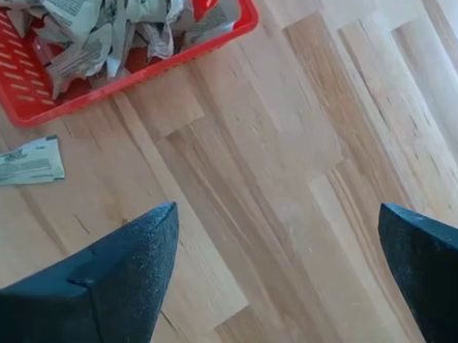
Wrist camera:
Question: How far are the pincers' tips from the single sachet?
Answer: 202 millimeters

